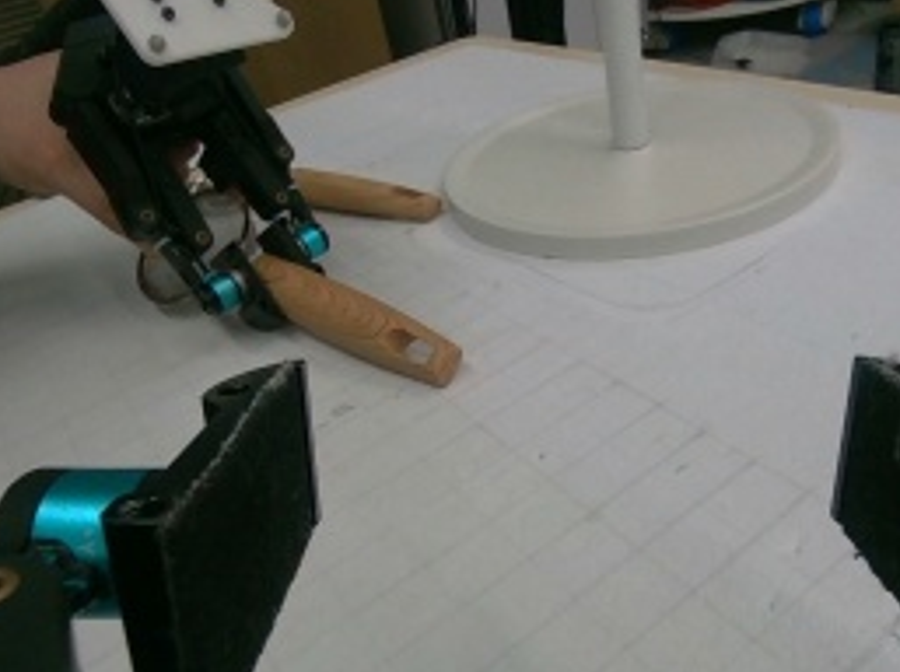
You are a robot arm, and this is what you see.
the wooden handle located at (344, 316) width across ... 0.9 inches.
measured depth of the wooden handle located at (344, 316) ... 11.9 inches.
